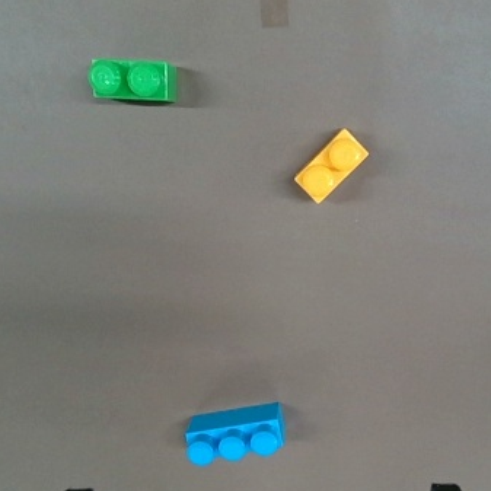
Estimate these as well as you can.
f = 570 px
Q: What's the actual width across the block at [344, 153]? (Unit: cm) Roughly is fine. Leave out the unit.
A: 3
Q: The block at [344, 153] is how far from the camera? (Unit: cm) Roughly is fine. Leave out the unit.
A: 49
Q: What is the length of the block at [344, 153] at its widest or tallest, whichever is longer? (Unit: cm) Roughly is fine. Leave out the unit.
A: 6
